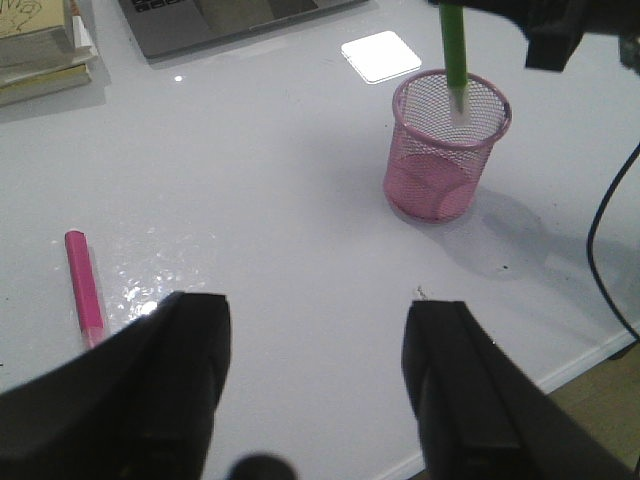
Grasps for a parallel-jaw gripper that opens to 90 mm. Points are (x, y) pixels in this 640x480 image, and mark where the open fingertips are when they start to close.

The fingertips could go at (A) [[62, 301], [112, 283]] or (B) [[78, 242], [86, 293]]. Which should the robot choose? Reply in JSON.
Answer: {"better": "A", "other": "too_narrow"}

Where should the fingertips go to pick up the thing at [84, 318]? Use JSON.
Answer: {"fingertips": [[61, 296], [111, 279]]}

